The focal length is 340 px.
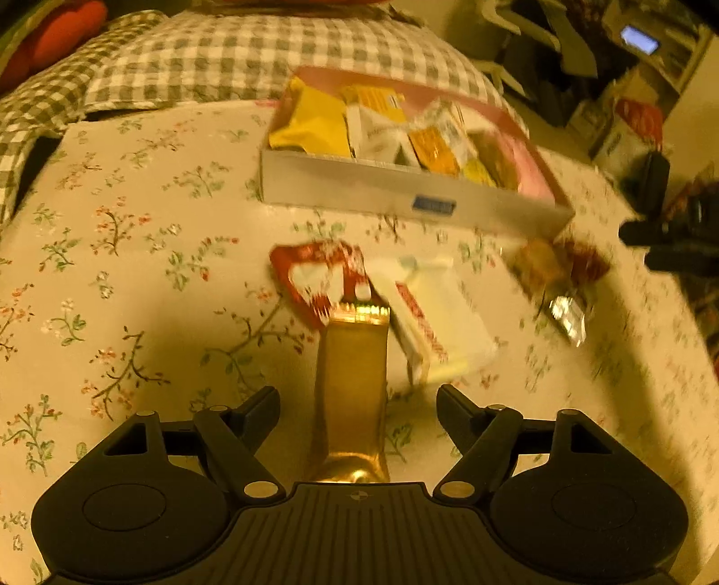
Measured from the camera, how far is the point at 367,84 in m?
0.31

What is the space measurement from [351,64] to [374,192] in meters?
0.22

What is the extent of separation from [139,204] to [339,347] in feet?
0.61

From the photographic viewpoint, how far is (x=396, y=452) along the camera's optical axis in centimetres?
16.0

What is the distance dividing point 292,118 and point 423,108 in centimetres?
19.4

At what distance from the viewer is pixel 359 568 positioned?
41 millimetres

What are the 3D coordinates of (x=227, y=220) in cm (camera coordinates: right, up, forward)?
(-9.1, 6.2, 21.1)

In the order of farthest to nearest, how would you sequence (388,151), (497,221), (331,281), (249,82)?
(249,82) → (497,221) → (388,151) → (331,281)

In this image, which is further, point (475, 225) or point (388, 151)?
point (475, 225)

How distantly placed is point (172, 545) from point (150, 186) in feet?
0.84

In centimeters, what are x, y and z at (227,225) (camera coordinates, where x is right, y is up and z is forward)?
(-9.0, 5.8, 21.0)

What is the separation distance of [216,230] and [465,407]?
7.31 inches

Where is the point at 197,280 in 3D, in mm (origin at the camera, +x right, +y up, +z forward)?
(-98, 19, 184)

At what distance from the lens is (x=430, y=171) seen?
8.75 inches

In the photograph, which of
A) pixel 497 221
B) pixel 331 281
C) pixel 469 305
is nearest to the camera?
pixel 331 281

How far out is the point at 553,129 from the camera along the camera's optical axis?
1.42 meters

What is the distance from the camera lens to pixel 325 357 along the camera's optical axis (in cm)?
16.5

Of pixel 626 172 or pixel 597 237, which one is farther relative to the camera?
pixel 626 172

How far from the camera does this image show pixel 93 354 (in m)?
0.14

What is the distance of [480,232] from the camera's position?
0.25 meters

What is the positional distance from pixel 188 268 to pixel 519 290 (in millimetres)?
229

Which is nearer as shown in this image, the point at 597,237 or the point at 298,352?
the point at 298,352

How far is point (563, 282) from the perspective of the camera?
22.0cm
